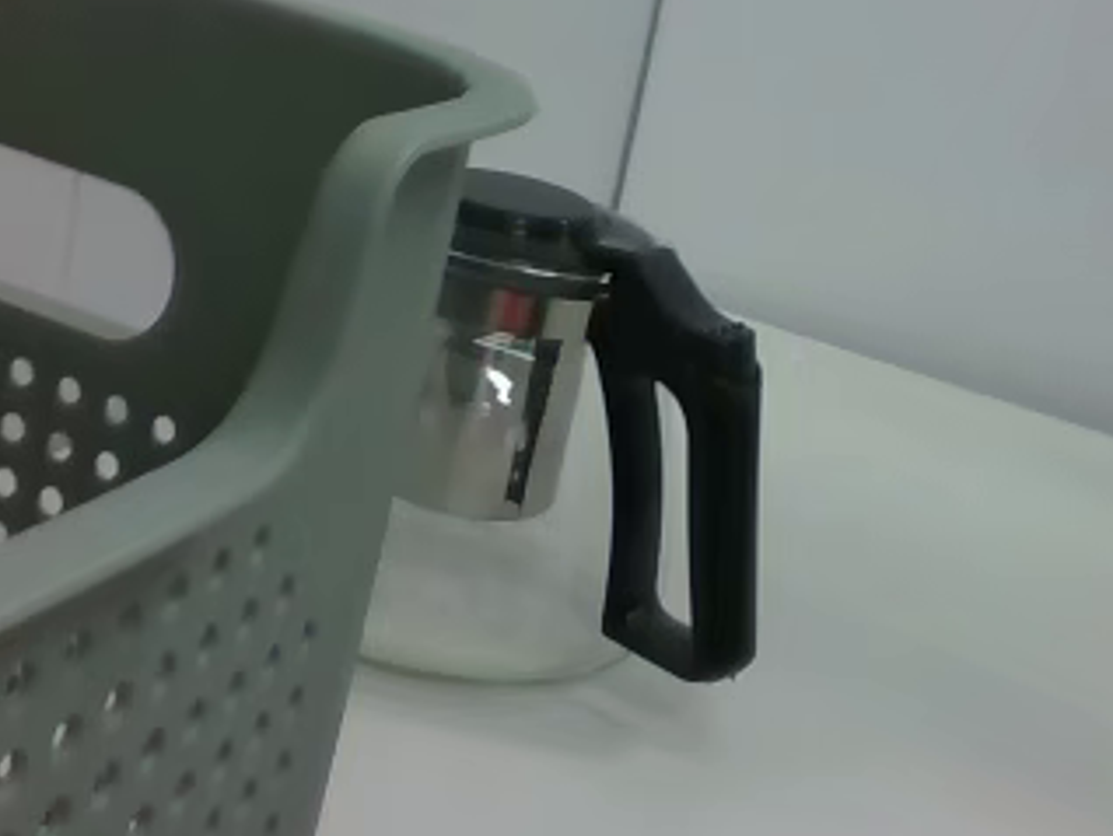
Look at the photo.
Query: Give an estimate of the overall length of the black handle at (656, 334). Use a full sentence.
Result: Tip to tip, the black handle at (656, 334) measures about 0.11 m.
